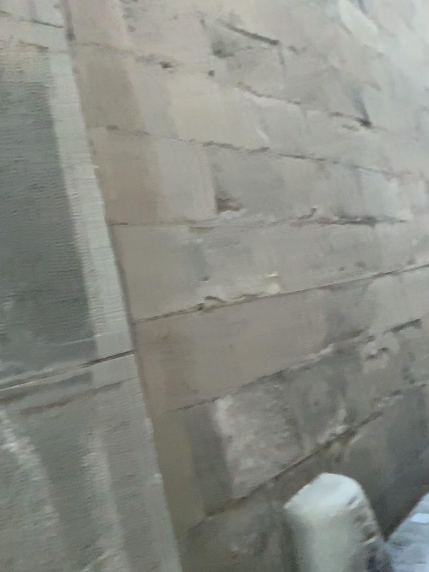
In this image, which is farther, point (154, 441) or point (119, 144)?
point (119, 144)

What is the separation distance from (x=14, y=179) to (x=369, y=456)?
1.87m

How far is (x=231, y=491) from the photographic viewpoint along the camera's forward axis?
1704mm

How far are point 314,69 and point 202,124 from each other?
1029mm

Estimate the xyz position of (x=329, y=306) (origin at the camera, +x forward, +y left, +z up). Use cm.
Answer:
(233, -50, -9)

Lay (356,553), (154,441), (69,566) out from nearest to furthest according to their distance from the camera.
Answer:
(69,566)
(154,441)
(356,553)

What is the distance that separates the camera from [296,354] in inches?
82.3

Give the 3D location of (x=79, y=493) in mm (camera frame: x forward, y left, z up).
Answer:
(1217, 313, -483)

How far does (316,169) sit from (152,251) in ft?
3.81

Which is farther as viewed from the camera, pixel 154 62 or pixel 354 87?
pixel 354 87

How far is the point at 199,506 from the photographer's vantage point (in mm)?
1592

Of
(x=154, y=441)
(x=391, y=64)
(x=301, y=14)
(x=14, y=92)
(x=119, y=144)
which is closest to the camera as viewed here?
(x=14, y=92)

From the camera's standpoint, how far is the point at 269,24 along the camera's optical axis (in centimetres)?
244

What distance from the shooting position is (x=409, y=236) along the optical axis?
3.18 metres

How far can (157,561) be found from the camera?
4.33 ft

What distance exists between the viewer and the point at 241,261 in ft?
6.40

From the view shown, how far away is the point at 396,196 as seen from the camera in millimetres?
3116

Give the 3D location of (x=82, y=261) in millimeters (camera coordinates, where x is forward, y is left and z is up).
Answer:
(1324, 333, 61)

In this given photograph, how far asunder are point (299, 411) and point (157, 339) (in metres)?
0.73

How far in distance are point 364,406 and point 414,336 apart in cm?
73

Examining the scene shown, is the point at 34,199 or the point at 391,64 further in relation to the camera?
the point at 391,64

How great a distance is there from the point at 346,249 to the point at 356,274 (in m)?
0.13

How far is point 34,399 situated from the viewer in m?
1.18
